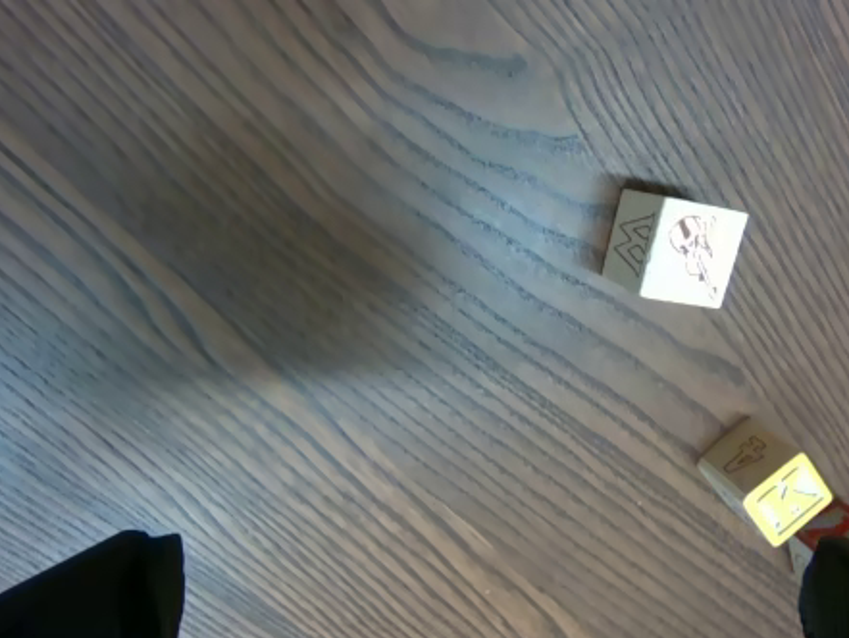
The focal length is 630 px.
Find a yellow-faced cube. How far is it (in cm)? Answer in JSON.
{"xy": [759, 471], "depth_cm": 22.8}
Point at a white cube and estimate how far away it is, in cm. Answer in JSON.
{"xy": [672, 247], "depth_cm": 18.7}
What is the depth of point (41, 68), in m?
0.16
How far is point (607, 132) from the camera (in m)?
0.20
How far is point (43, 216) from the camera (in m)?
0.17
